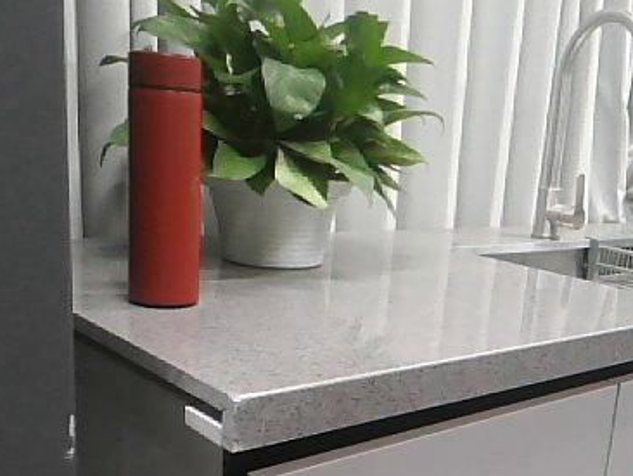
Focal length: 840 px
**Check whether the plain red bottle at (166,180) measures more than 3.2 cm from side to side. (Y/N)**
Y

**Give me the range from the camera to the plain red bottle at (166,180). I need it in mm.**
Approximately 820 mm

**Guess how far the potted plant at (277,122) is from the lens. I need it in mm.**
Approximately 1001 mm

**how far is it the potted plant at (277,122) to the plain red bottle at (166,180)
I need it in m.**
Approximately 0.224 m

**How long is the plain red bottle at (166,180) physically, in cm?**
Approximately 24.3 cm

